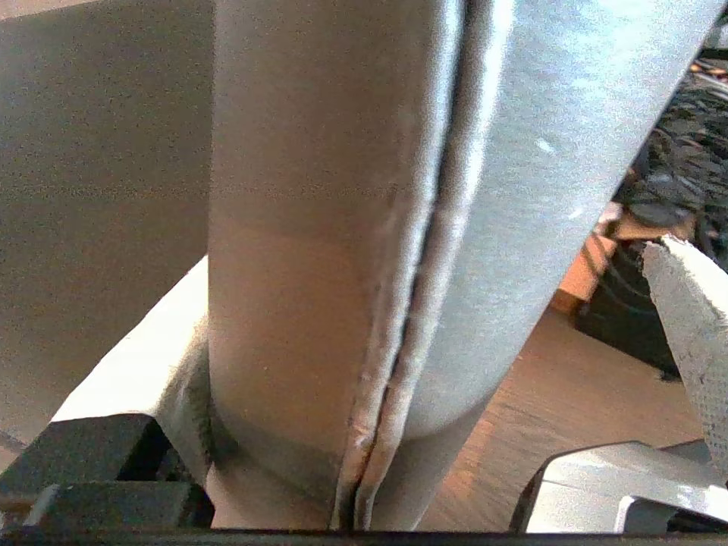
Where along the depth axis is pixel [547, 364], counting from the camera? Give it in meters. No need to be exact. ~0.99 meters
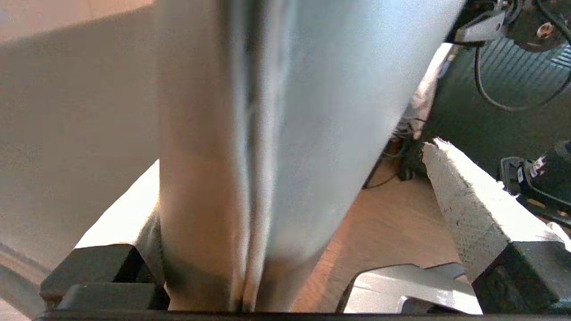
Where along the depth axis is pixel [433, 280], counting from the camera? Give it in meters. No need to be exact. ~0.56 meters
